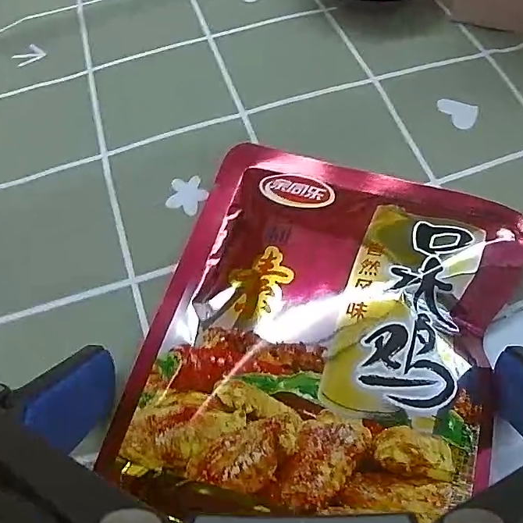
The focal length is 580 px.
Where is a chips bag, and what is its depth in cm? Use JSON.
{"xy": [314, 369], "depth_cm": 12.3}
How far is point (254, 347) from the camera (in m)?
0.127
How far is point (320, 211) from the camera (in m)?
0.145
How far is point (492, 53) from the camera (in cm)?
22.1
